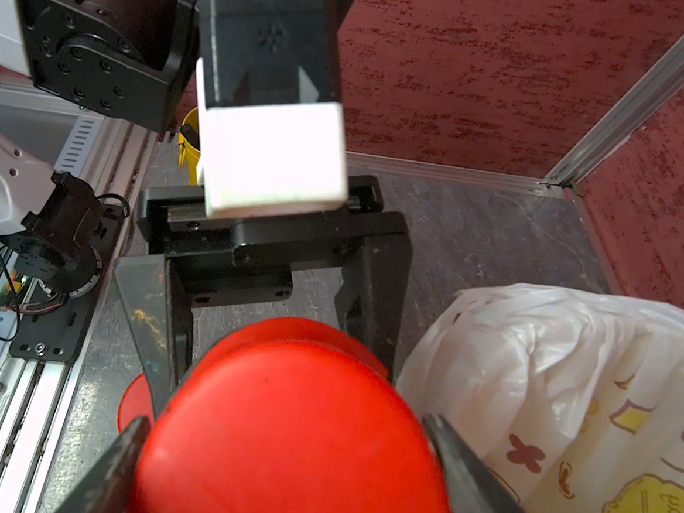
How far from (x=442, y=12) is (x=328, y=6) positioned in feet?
1.72

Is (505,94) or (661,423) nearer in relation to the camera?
(661,423)

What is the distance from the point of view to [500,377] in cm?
20.2

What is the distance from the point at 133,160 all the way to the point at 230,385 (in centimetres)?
58.0

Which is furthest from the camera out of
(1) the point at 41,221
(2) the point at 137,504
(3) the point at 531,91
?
(3) the point at 531,91

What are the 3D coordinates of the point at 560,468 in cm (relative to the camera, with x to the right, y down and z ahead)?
(13.7, 12.6, 29.4)

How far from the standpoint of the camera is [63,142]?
53.2 cm

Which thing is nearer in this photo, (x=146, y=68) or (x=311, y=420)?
(x=311, y=420)

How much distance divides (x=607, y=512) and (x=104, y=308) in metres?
0.48

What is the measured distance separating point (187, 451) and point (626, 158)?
79.8 centimetres

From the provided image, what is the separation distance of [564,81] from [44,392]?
789 millimetres

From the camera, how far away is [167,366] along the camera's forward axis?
0.13m

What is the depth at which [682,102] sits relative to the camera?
0.62 metres

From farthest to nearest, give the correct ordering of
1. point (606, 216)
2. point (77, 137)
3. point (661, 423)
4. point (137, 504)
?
point (606, 216) > point (77, 137) > point (661, 423) > point (137, 504)

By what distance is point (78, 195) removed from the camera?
0.36 meters

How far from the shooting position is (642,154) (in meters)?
0.67

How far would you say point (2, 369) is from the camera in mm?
385

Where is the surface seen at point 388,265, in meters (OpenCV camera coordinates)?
(0.016, 0.002, 0.157)

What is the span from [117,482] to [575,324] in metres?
0.22

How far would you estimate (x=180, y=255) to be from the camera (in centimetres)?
15.8

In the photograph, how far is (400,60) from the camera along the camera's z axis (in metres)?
0.58

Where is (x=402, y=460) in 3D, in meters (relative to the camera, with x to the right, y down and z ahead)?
(0.010, 0.035, 0.079)

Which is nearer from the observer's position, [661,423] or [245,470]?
[245,470]
